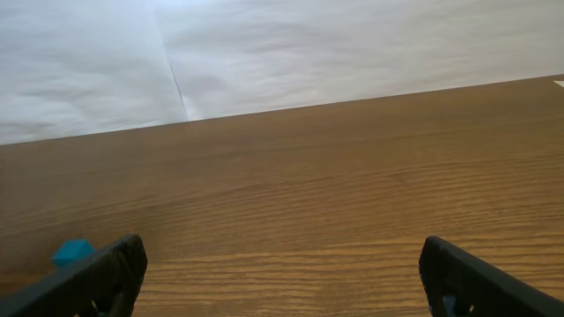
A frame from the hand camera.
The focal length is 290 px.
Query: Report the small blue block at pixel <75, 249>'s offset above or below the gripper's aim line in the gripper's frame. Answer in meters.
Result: 0.165 m down.
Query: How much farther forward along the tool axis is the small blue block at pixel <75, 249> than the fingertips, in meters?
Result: Approx. 0.157 m.
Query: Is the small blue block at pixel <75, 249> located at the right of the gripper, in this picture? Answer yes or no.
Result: no
